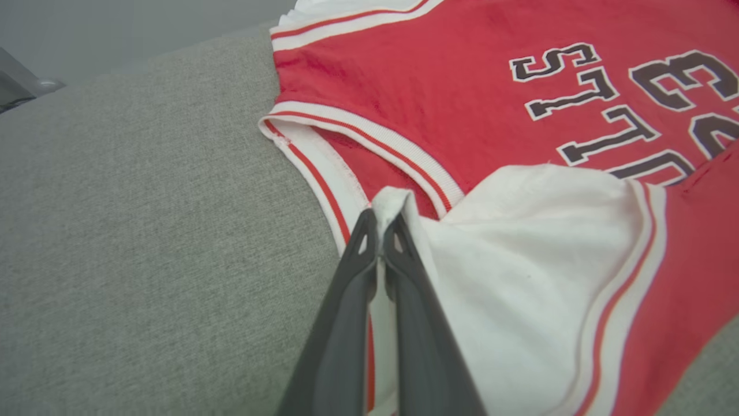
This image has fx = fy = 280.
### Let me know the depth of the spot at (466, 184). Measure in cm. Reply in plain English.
Somewhere near 14.0 cm.

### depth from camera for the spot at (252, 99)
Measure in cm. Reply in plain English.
The spot at (252, 99) sits about 18.0 cm away.

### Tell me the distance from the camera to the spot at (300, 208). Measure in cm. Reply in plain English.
About 14.1 cm from the camera.

